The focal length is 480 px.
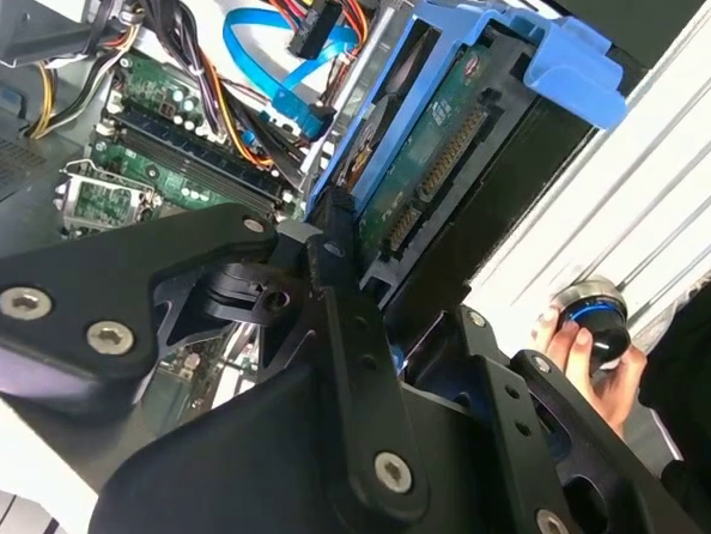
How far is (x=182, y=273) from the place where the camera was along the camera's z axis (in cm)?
8.4

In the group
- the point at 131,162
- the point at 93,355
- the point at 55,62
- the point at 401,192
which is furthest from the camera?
the point at 131,162

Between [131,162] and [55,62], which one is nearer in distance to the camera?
[55,62]

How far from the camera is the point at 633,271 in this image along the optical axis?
0.462 metres

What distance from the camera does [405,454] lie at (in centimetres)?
6.6

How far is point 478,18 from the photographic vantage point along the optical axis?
108 mm

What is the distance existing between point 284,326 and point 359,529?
55mm

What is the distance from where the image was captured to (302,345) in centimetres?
9.4

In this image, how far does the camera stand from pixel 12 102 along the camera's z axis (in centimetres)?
36.8

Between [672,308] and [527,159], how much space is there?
49.8cm

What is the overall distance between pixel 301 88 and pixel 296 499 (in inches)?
13.86

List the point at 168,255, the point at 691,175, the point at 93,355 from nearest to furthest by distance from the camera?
the point at 93,355 < the point at 168,255 < the point at 691,175

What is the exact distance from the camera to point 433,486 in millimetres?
72

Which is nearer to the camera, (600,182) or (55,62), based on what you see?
(55,62)

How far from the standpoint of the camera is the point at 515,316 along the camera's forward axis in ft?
1.604

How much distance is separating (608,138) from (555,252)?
0.110 m

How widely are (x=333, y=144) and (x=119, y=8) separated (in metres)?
0.192

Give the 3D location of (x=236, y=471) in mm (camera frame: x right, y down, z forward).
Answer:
(-15, 26, 60)

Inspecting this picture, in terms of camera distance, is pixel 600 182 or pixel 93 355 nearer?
pixel 93 355

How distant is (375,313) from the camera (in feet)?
0.309

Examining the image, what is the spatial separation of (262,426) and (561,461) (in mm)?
71

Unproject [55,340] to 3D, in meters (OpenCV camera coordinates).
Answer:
(-0.039, 0.009, 0.060)

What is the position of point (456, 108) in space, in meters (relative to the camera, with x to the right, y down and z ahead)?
(0.024, -0.037, 0.111)
